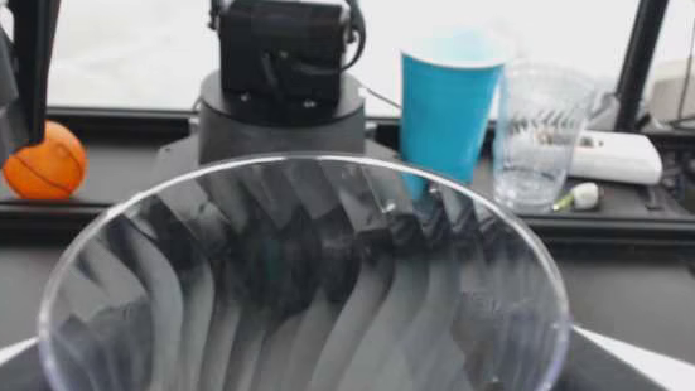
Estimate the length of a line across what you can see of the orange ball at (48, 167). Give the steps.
Real span: about 6.2 cm
Endpoints: (19, 197), (77, 139)
Span in the image = sqrt((77 - 19)^2 + (197 - 139)^2) = 82 px
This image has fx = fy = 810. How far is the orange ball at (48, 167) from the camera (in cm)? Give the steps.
Distance from the camera = focal length * real span / span in the image = 810 * 6.2 / 82 = 61.2 cm
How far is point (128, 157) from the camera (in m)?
0.70
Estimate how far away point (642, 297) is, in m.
0.56
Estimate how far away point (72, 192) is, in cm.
62.3
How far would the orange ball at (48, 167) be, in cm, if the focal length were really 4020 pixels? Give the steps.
Distance from the camera = focal length * real span / span in the image = 4020 * 6.2 / 82 = 304.0 cm
